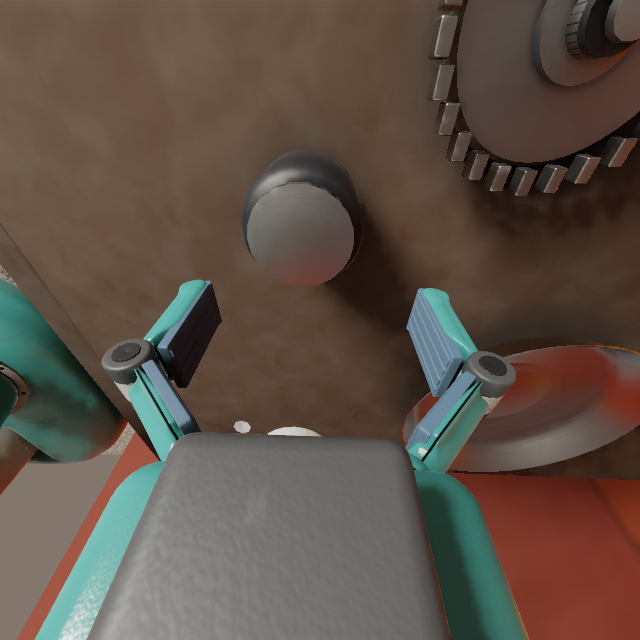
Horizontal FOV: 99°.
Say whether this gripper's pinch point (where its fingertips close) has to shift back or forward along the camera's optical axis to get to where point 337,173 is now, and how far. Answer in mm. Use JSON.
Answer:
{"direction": "forward", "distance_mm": 52}

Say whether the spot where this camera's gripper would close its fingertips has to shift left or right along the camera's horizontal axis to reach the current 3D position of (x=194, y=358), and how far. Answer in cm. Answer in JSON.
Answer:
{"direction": "left", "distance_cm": 5.0}

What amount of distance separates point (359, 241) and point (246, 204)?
0.279 feet

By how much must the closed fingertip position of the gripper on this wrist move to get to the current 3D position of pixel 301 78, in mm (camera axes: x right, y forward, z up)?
(-11, 64, 169)

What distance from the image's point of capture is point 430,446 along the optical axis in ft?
0.245

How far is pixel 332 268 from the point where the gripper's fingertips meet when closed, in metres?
0.076

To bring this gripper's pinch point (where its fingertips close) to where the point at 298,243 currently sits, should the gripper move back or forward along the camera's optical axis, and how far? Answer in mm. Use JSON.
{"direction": "forward", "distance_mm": 56}

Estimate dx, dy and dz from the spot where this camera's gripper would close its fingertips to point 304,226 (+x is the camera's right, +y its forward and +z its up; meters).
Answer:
(-0.008, 0.048, 0.055)

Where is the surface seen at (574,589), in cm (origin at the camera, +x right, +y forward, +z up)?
(104.1, 111.6, -110.2)

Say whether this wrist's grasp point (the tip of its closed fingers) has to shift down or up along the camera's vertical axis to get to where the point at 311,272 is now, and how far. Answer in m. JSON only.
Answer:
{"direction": "up", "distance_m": 0.028}

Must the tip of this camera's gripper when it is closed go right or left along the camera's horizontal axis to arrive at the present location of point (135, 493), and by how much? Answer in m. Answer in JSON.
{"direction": "left", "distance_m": 0.030}

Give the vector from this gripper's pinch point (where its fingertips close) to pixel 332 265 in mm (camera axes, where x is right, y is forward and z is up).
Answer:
(12, 67, 32)

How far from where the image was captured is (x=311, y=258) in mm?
199

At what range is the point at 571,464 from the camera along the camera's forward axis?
593mm

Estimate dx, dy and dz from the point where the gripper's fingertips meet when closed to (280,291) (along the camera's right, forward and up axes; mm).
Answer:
(-44, 186, 26)

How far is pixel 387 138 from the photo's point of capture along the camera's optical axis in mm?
223

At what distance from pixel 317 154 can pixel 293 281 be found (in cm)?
9.9

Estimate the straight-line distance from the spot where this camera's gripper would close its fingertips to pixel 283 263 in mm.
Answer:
78

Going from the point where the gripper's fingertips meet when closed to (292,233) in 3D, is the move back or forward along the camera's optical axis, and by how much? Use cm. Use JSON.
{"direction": "forward", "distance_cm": 5.1}

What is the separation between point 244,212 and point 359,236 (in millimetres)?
84
